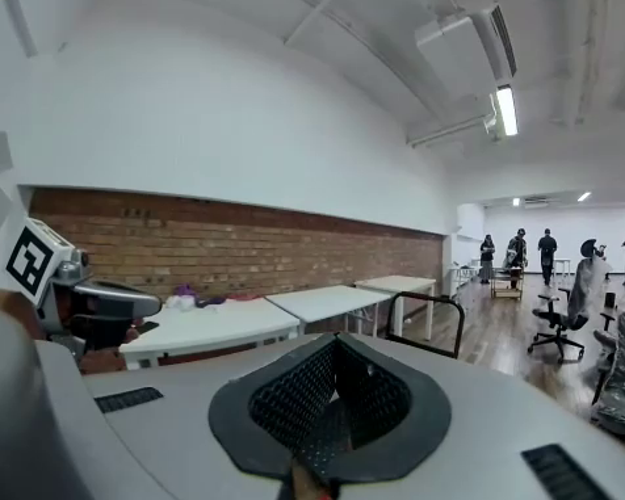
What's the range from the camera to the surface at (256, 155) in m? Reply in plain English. I'd estimate 1.31 meters.
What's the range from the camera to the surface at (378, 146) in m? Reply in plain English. I'd estimate 2.13 meters.
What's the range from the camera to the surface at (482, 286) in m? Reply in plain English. I'd estimate 4.38 meters.
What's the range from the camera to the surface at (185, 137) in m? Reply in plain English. I'd estimate 1.04 meters.
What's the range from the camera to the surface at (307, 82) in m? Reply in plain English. I'd estimate 1.51 meters.
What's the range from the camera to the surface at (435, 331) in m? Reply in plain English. I'd estimate 2.28 meters.
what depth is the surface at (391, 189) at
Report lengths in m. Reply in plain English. Around 2.27 meters.
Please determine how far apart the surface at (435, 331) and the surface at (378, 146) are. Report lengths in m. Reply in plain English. I get 2.53 meters.
